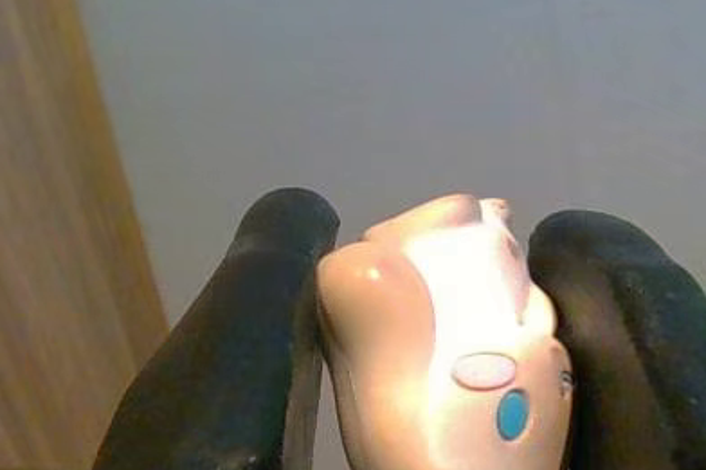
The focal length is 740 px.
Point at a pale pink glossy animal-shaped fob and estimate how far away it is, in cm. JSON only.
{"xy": [449, 362], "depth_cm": 7.2}
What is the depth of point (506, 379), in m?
0.071
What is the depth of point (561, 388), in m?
0.074
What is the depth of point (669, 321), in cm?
6.6
